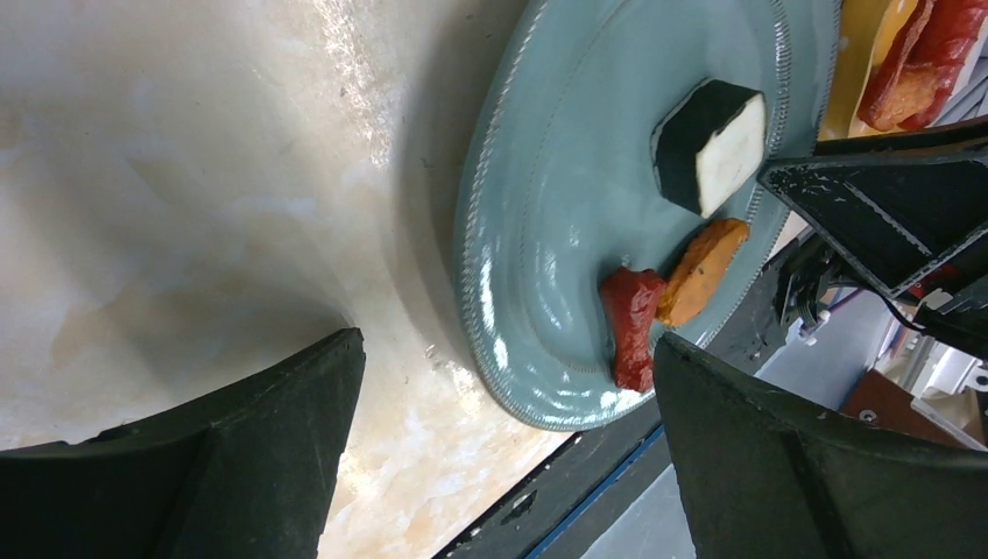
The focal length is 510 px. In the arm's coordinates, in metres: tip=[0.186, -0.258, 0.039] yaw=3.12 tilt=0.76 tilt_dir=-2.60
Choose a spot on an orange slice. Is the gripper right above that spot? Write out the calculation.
Orange slice: at (703, 270)
Where the gripper would land: (469, 320)
Offset right in the picture ≈ 0.124 m
Offset up in the picture ≈ -0.018 m (measured parallel to the ground, though from here the point appears above the landing spot)
Picture right, in the arm's axes = (cos(yaw), sin(yaw)) = (cos(3.12), sin(3.12)) = (-1.000, 0.022)
Picture up, in the arm's axes = (-sin(yaw), cos(yaw)) = (-0.022, -1.000)
Move = offset right · picture right + offset up · picture up = 0.124 · (-1.000, 0.022) + (-0.018) · (-0.022, -1.000) = (-0.124, 0.021) m
New position = tip + move = (0.186, -0.258) + (-0.124, 0.021) = (0.062, -0.237) m
Distance to move = √((-0.124)² + 0.021²) = 0.126 m
Lined up (within 0.02 m)? 0.126 ≥ 0.02, so no
